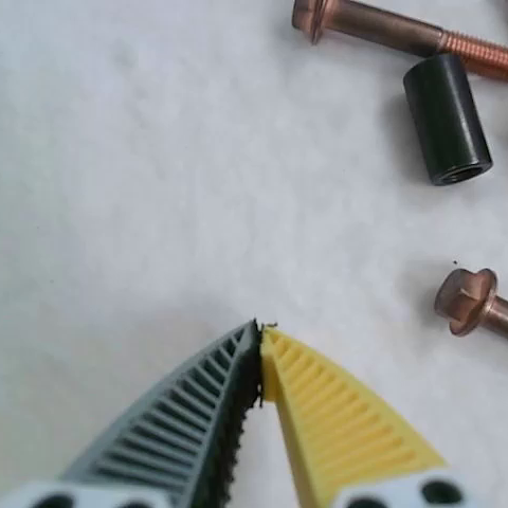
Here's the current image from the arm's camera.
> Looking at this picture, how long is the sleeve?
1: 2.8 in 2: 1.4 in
2
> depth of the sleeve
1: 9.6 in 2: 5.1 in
2
